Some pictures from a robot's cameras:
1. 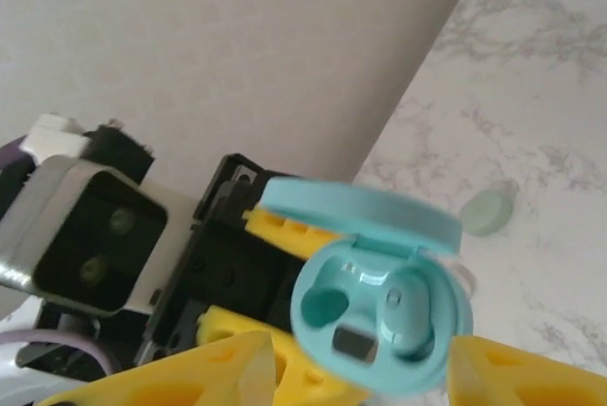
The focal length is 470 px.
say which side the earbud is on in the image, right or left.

Right

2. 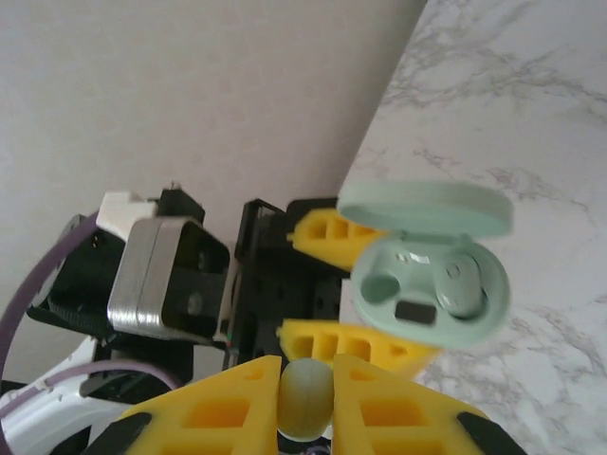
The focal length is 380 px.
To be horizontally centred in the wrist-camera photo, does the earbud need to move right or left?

Left

